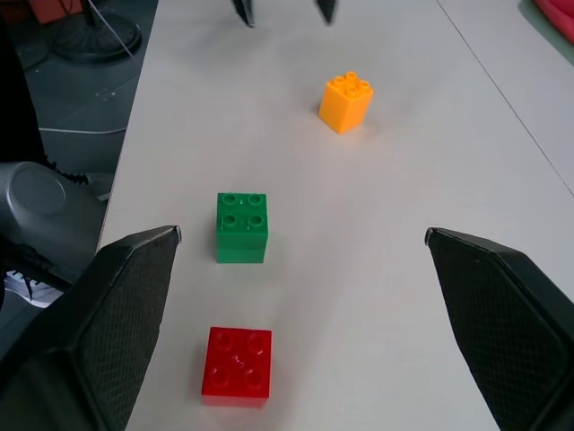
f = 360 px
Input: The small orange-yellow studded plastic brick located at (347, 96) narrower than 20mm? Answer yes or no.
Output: no
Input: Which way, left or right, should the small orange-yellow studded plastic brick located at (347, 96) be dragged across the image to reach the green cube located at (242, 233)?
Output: left
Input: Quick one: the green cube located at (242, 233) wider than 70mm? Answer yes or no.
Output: no
